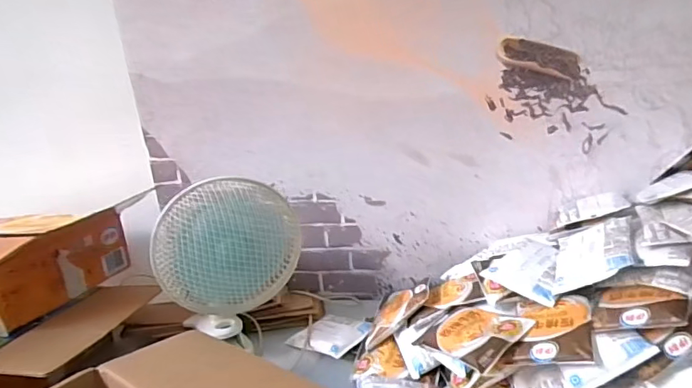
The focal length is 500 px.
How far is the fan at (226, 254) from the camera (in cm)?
76.8
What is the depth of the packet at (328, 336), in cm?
82.2
